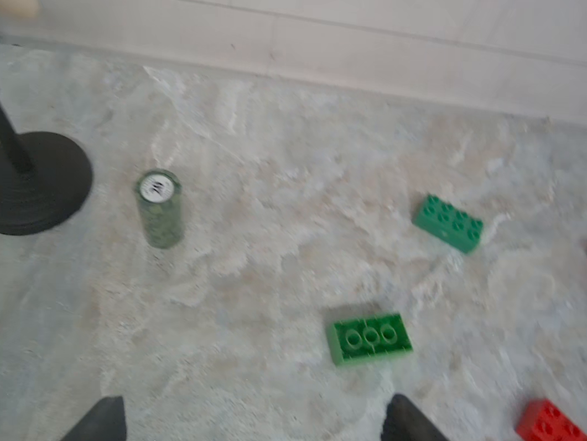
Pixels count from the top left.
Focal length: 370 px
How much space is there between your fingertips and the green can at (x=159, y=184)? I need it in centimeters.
23.8 cm.
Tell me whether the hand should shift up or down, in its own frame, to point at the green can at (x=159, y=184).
Down.
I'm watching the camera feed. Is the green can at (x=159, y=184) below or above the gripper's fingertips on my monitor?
Above.
